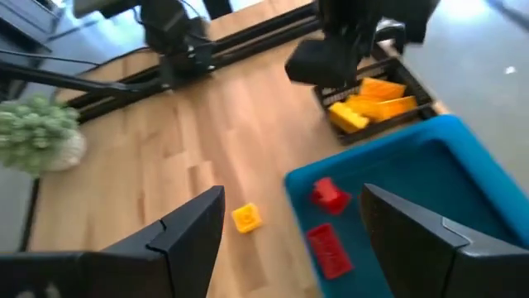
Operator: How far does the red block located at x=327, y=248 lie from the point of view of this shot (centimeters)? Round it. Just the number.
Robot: 36
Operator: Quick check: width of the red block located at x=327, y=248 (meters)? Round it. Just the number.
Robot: 0.04
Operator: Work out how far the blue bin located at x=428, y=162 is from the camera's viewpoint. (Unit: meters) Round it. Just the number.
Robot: 0.41
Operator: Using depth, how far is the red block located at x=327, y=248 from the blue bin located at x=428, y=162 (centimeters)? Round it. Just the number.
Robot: 21
